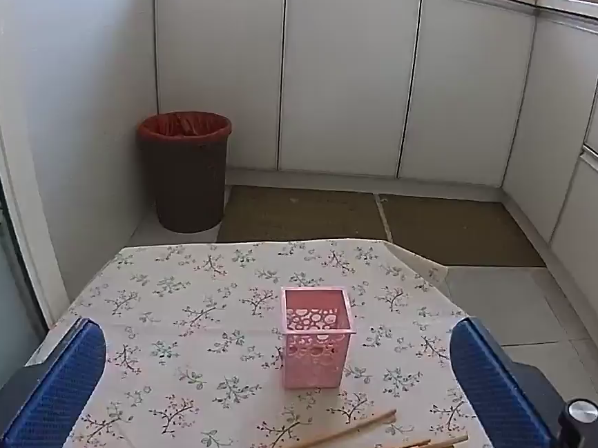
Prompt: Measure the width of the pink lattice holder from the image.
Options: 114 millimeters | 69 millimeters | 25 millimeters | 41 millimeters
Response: 69 millimeters

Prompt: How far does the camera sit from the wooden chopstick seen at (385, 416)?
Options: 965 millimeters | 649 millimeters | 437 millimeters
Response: 437 millimeters

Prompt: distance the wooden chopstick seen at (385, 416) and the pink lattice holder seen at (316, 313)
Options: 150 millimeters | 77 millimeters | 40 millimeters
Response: 150 millimeters

